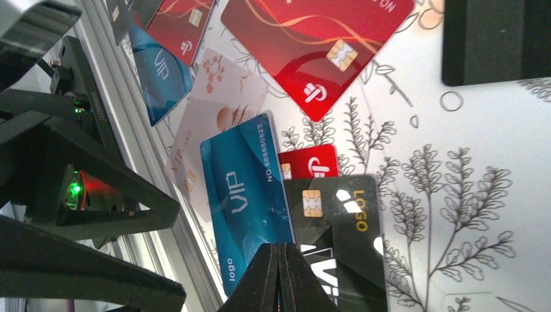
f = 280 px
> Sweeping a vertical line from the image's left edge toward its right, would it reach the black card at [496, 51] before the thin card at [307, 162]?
no
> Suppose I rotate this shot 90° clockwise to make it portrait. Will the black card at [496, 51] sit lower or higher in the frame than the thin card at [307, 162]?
lower
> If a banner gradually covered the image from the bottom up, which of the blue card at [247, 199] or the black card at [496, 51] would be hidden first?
the blue card
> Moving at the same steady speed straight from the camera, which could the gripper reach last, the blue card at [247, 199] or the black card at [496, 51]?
the blue card
